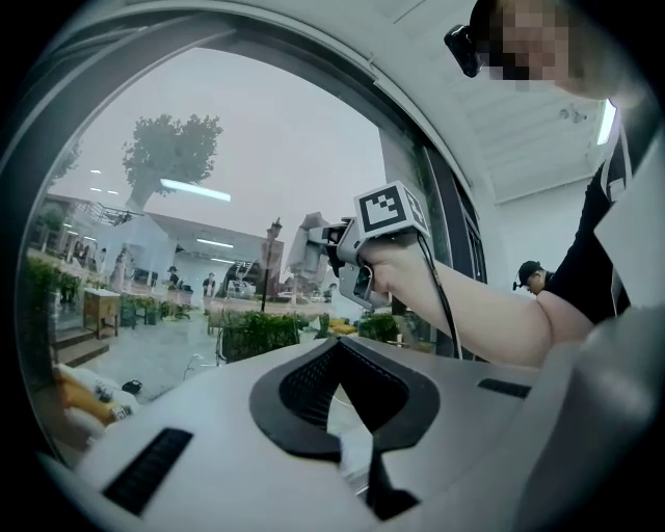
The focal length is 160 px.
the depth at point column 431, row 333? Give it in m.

0.835

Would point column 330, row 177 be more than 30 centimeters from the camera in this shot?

yes

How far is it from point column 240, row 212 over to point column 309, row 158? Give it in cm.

38.6

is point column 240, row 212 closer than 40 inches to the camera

yes

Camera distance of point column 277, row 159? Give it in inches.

21.3

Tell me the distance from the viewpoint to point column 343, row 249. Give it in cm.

20.1

